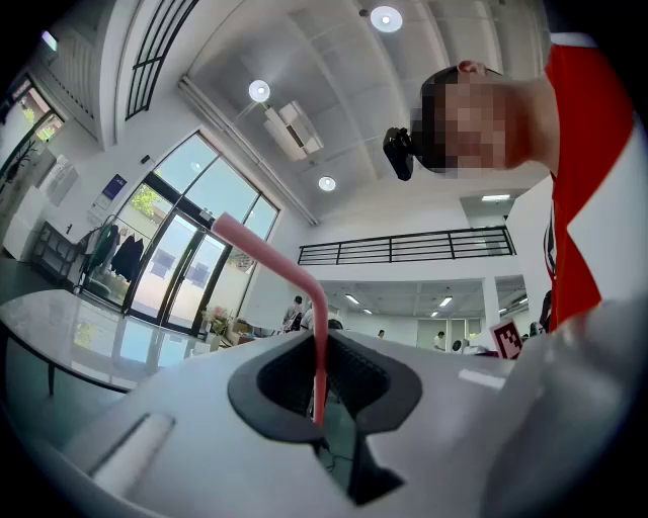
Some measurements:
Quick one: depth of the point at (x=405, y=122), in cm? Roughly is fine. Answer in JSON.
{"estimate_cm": 313}

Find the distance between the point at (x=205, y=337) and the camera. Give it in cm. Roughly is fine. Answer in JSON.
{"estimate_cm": 278}

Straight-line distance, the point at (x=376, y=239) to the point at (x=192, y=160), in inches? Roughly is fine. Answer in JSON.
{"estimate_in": 209}

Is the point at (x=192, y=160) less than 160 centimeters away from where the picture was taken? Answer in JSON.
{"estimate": false}

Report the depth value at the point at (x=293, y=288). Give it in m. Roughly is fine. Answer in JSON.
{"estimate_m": 5.19}

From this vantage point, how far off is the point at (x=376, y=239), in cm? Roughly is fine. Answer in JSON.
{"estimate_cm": 421}

